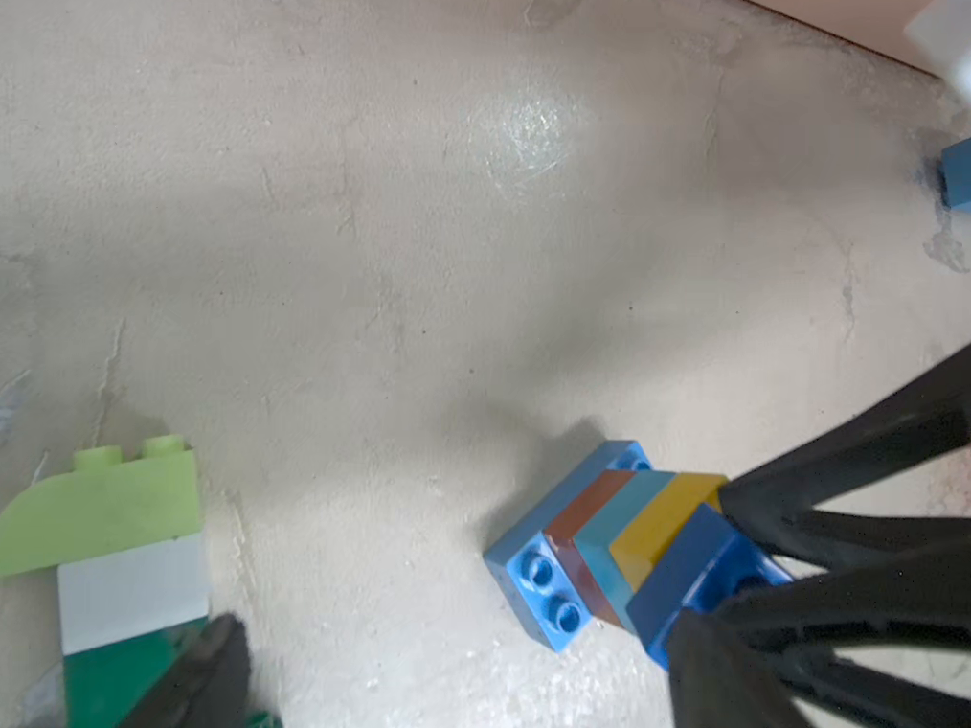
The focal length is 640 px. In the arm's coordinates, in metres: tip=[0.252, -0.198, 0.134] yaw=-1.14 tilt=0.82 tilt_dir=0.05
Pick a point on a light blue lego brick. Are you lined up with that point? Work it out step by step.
Light blue lego brick: at (537, 590)
Where the gripper would land, going straight down: (336, 561)
Error right in the picture ≈ 0.060 m
Error up in the picture ≈ -0.009 m
Picture right, in the arm's axes = (cos(yaw), sin(yaw)) = (cos(-1.14), sin(-1.14)) = (0.418, -0.909)
Picture up, in the arm's axes = (-sin(yaw), cos(yaw)) = (0.909, 0.418)
Move = error right * picture right + error up * picture up = 0.060 * (0.418, -0.909) + (-0.009) * (0.909, 0.418) = (0.017, -0.058) m
New position = tip + move = (0.252, -0.198) + (0.017, -0.058) = (0.269, -0.256) m
Length of the move = sqrt(0.017^2 + (-0.058)^2) = 0.060 m
Lined up (within 0.02 m)? 0.060 >= 0.02, so no
